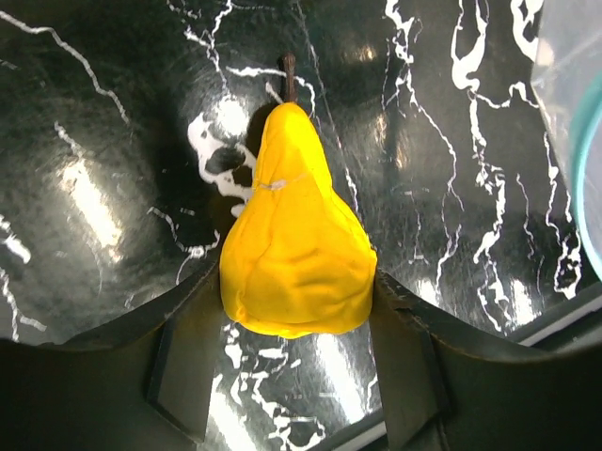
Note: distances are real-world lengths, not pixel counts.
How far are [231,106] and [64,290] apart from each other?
0.346 feet

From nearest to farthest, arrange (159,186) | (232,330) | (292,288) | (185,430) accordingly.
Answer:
1. (185,430)
2. (292,288)
3. (159,186)
4. (232,330)

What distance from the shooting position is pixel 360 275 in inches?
4.94

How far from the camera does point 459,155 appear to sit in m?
0.195

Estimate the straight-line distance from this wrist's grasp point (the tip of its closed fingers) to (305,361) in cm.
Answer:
7.8

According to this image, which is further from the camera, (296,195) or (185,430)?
(296,195)

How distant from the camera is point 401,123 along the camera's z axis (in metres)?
0.179

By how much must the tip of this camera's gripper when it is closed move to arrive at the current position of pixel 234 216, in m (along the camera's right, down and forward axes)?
(-0.029, -0.025, 0.018)

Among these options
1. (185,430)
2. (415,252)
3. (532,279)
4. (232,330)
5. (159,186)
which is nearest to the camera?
(185,430)

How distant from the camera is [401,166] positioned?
0.611 ft

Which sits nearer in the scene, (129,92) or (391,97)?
(129,92)

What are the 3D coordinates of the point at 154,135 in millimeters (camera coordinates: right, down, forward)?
(-60, -38, 147)

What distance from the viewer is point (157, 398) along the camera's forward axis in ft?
0.239

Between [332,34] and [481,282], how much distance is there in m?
0.170

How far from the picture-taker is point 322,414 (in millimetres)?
221

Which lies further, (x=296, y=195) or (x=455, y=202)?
(x=455, y=202)

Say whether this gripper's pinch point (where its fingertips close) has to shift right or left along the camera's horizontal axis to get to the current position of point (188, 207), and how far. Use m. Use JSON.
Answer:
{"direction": "left", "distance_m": 0.048}

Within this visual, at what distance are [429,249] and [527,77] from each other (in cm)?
10.5

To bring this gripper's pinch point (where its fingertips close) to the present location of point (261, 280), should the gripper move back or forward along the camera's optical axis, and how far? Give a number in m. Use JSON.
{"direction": "back", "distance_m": 0.025}

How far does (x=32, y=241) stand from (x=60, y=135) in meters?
0.044

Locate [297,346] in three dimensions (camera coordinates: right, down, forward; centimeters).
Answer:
(-0.3, 6.4, 20.0)

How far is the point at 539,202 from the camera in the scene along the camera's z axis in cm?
22.4

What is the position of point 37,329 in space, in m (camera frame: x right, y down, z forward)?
(-0.114, 0.043, 0.156)

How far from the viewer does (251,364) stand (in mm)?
194

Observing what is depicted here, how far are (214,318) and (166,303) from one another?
0.023m

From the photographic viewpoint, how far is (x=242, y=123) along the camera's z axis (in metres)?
0.156

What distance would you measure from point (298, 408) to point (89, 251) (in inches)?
5.63
